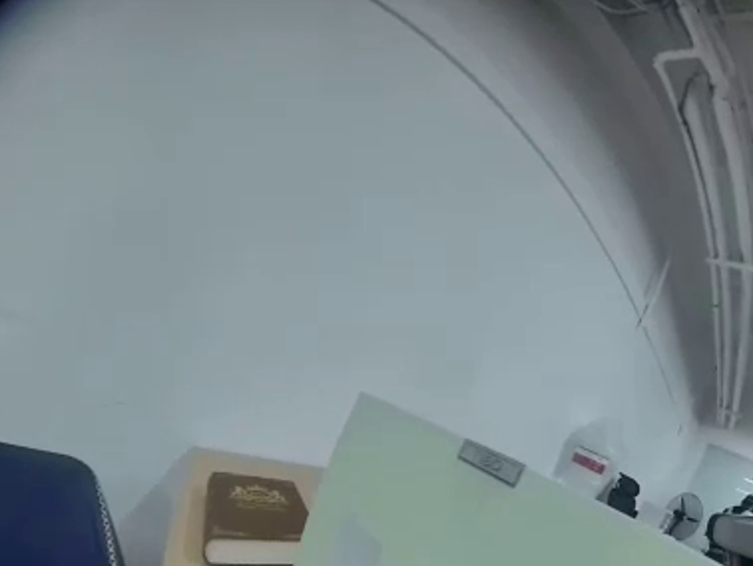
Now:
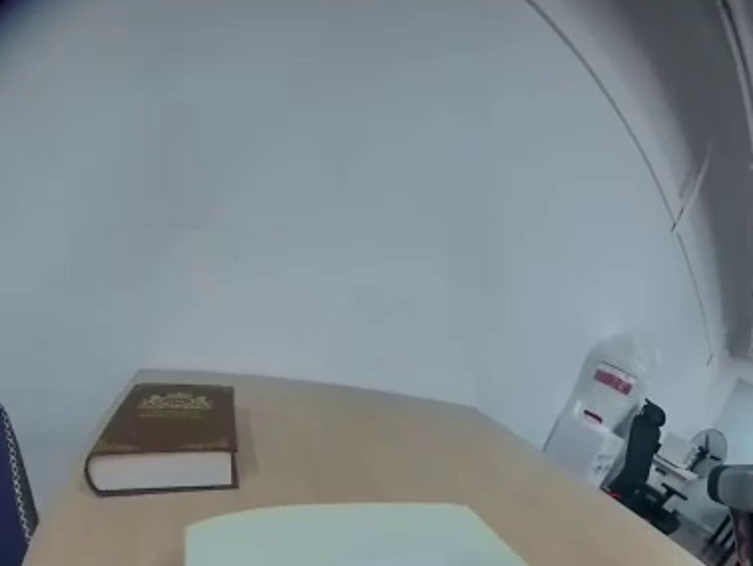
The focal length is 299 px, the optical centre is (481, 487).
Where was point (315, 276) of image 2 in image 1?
[348, 383]
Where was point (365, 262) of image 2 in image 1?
[387, 373]
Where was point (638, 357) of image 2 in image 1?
[609, 442]
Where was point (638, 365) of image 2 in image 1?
[609, 449]
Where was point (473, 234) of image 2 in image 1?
[472, 349]
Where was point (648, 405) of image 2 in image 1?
[622, 478]
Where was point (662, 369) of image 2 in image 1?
[632, 448]
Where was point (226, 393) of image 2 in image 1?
[291, 487]
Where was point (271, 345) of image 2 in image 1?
[308, 438]
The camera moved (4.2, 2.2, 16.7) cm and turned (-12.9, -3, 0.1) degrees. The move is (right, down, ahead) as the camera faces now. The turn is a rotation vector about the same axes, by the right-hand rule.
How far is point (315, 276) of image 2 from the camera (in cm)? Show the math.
In image 1: (348, 383)
Lens distortion: too large to triangulate
Depth by eye: about 56.0 cm
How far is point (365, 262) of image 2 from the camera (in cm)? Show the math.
In image 1: (387, 373)
Lens distortion: too large to triangulate
Depth by eye: about 60.8 cm
